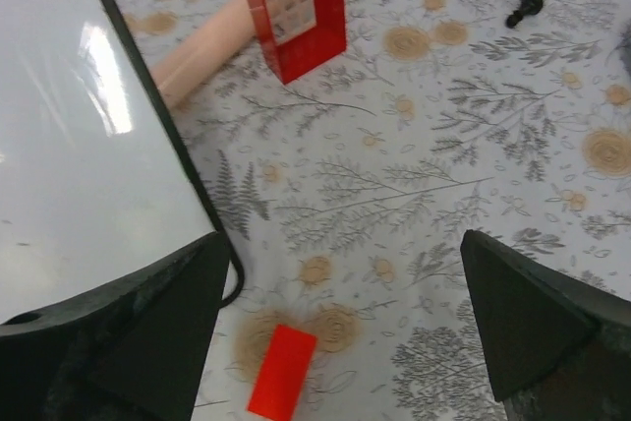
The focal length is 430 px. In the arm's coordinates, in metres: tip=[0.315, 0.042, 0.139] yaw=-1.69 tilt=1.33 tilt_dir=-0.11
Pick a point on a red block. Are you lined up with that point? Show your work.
Red block: pixel (282, 374)
Going straight down, the gripper lands at: (352, 312)
Offset right in the picture ≈ -0.041 m
Offset up in the picture ≈ -0.037 m
Picture right, in the arm's axes = (cos(yaw), sin(yaw)) = (cos(-1.69), sin(-1.69)) = (-0.119, -0.993)
Picture up, in the arm's axes = (-sin(yaw), cos(yaw)) = (0.993, -0.119)
Move = offset right × picture right + offset up × picture up = -0.041 × (-0.119, -0.993) + (-0.037) × (0.993, -0.119) = (-0.032, 0.045) m
Goal = tip + move = (0.315, 0.042) + (-0.032, 0.045) = (0.283, 0.087) m
Length of the move = √((-0.032)² + 0.045²) = 0.055 m
Lined up (within 0.02 m)? 0.055 ≥ 0.02, so no
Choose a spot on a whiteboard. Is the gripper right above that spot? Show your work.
Whiteboard: pixel (62, 204)
Going straight down, the gripper lands at: (352, 312)
Offset right in the picture ≈ -0.140 m
Offset up in the picture ≈ 0.036 m
Picture right, in the arm's axes = (cos(yaw), sin(yaw)) = (cos(-1.69), sin(-1.69)) = (-0.119, -0.993)
Picture up, in the arm's axes = (-sin(yaw), cos(yaw)) = (0.993, -0.119)
Move = offset right × picture right + offset up × picture up = -0.140 × (-0.119, -0.993) + 0.036 × (0.993, -0.119) = (0.052, 0.135) m
Goal = tip + move = (0.315, 0.042) + (0.052, 0.135) = (0.367, 0.177) m
Length of the move = √(0.052² + 0.135²) = 0.145 m
Lined up (within 0.02 m)? 0.145 ≥ 0.02, so no
